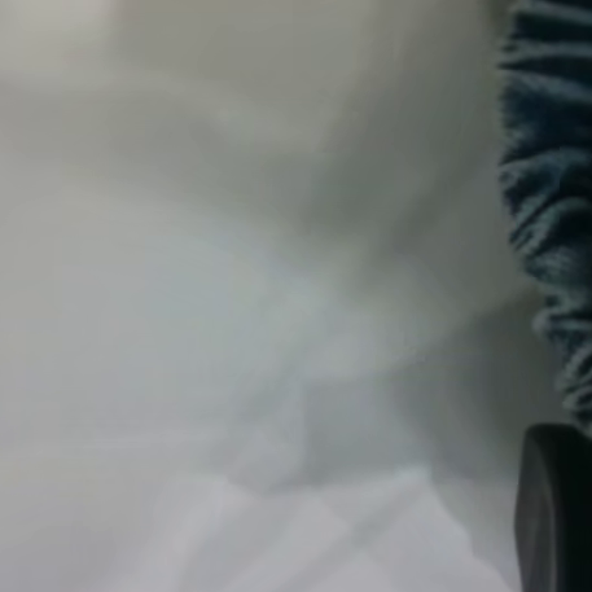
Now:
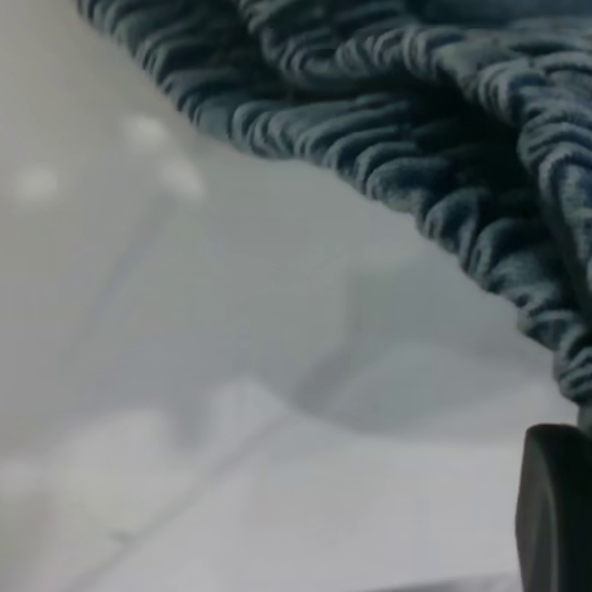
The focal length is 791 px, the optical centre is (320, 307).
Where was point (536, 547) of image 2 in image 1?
on the gripper
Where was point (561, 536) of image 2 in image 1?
on the gripper
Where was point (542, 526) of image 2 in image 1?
on the gripper
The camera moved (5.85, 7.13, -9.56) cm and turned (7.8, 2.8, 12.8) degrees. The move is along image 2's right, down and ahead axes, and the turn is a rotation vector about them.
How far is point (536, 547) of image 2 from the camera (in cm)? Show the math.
Match in image 1: it moves with the camera, so can't triangulate
Estimated depth ≈ 11.5 cm
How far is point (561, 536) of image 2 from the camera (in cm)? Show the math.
Match in image 1: it moves with the camera, so can't triangulate
Estimated depth ≈ 9.5 cm
